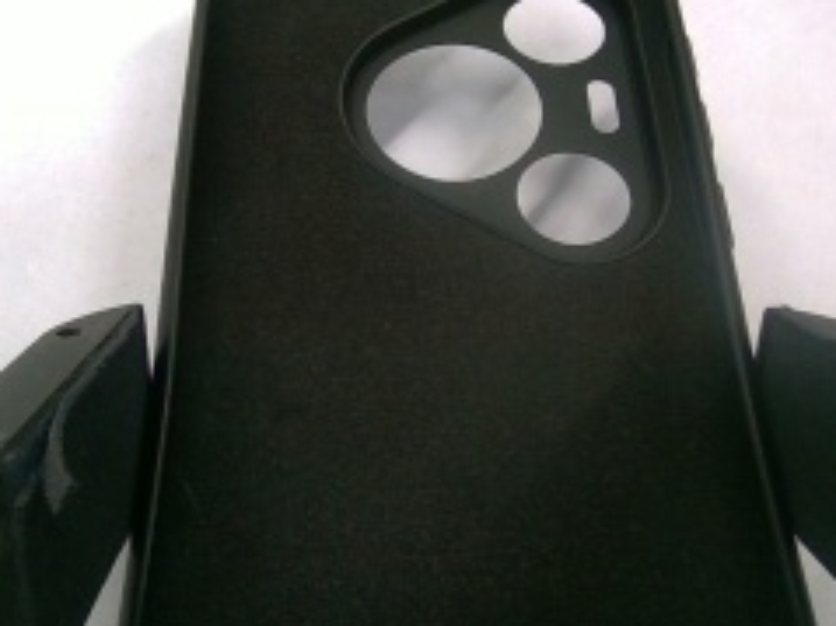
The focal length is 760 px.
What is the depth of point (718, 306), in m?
0.093
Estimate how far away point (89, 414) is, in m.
0.075
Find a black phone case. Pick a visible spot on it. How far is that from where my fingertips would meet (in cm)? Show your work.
Where the fingertips would meet: pixel (439, 383), depth ≈ 11.2 cm
Black phone case: pixel (466, 561), depth ≈ 8.1 cm
Forward = object depth − fingertip depth = 8.1 − 11.2 = -3.1 cm
Right of the fingertips ≈ 0.0 cm
Down from the fingertips ≈ 1.7 cm
Straight-line distance = √(forward² + right² + down²) = √((-3.1)² + 0.0² + 1.7²) = 3.5 cm
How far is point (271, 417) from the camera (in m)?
0.088
